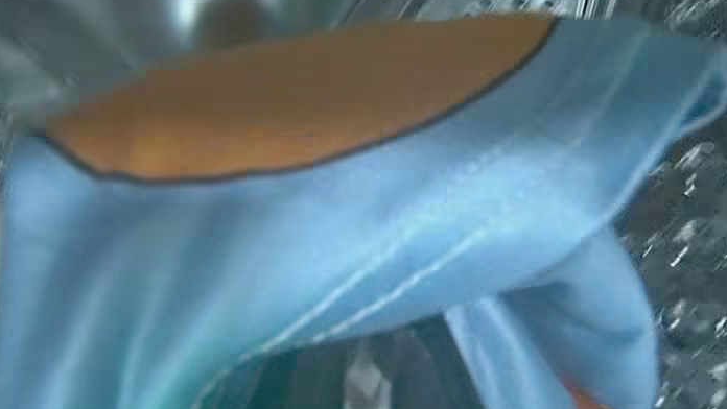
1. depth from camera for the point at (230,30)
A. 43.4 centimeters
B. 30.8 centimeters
B.
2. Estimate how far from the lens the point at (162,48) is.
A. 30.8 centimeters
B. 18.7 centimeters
A.
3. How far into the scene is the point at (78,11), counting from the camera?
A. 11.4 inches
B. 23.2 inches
A.
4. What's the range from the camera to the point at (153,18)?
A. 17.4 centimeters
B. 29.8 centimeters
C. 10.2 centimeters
B.
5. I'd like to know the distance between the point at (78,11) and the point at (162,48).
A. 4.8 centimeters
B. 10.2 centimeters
A.
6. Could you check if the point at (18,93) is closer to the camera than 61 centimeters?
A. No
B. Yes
B.
